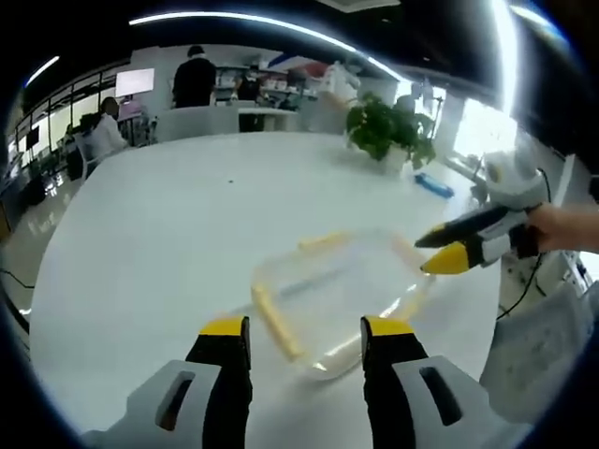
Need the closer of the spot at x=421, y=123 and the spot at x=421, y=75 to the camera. From the camera's viewpoint, the closer of the spot at x=421, y=123 and the spot at x=421, y=75 is the spot at x=421, y=123.
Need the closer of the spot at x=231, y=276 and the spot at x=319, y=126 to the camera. From the camera's viewpoint, the closer of the spot at x=231, y=276 and the spot at x=319, y=126 is the spot at x=231, y=276.
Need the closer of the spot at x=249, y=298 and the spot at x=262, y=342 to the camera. From the camera's viewpoint, the closer of the spot at x=249, y=298 and the spot at x=262, y=342 is the spot at x=262, y=342.
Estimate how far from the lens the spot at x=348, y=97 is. The depth of the spot at x=348, y=97 is 121.5 cm.
